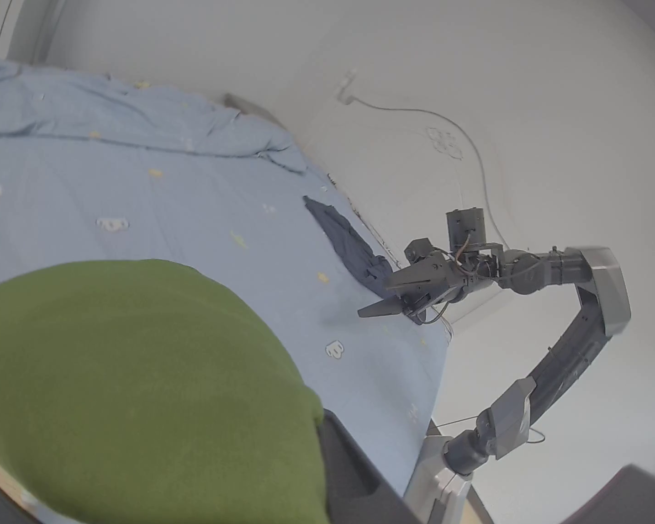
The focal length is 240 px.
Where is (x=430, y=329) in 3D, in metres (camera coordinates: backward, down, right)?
(-0.891, 0.260, 0.419)

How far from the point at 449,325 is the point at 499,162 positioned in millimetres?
768

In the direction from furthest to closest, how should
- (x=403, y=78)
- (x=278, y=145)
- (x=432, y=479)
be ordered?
1. (x=403, y=78)
2. (x=278, y=145)
3. (x=432, y=479)

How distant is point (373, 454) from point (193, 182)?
2.187ft

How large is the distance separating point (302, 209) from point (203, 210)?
386 millimetres

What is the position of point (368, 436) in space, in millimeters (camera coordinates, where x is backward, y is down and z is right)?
(-349, 302, 80)

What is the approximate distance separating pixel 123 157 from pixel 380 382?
73.7 centimetres

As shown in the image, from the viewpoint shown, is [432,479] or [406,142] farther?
[406,142]

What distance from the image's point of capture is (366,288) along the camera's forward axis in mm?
721

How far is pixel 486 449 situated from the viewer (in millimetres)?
315

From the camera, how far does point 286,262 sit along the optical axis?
52.9 cm

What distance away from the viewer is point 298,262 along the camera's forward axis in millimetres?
563

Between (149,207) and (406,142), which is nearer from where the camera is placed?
(149,207)

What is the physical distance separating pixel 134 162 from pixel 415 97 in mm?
1245

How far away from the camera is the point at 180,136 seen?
524 mm

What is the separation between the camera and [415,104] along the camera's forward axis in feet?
3.456

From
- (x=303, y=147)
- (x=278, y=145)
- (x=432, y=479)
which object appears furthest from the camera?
(x=303, y=147)

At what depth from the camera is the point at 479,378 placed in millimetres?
967

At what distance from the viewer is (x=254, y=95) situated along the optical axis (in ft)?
4.956

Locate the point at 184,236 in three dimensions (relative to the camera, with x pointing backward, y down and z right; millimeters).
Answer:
(-367, -48, -247)

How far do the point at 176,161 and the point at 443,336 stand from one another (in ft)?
3.746

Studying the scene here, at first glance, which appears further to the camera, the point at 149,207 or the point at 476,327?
the point at 476,327

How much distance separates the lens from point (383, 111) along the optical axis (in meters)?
1.141
